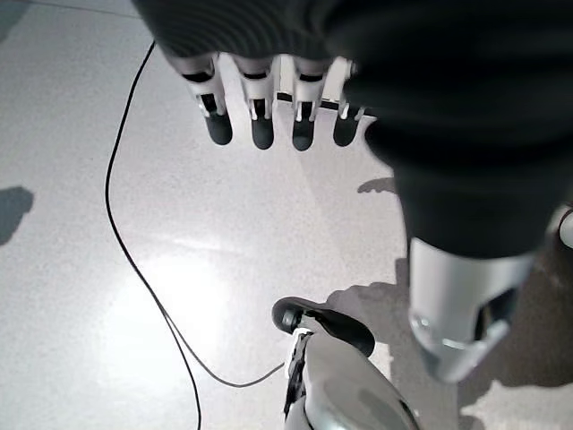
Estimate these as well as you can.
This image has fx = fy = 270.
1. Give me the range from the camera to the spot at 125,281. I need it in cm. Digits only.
53.7
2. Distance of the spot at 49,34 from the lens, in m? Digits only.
0.684
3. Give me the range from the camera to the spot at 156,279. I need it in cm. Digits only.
53.7
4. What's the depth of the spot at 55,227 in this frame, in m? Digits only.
0.564
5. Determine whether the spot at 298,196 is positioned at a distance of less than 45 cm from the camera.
no
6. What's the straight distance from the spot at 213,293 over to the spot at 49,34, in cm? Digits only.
78.0
